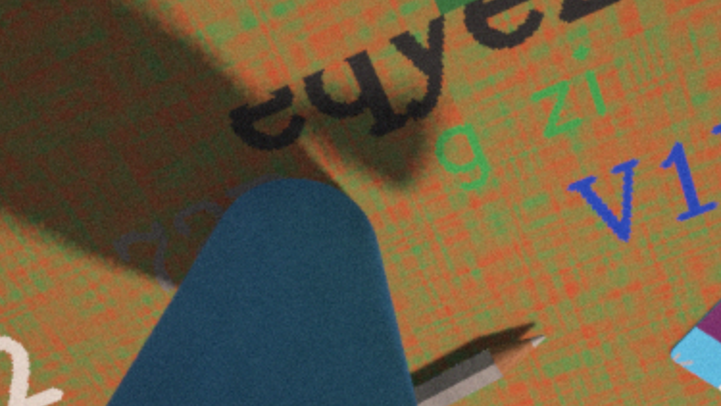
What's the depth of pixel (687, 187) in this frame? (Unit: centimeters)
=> About 22.3 centimeters
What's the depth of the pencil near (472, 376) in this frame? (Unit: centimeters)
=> About 23.6 centimeters
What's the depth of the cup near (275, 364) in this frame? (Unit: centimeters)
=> About 12.9 centimeters
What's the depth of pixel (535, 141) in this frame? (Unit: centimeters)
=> About 21.8 centimeters
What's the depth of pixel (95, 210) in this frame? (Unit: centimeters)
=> About 22.6 centimeters
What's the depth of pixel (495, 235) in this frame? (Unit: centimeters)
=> About 22.9 centimeters
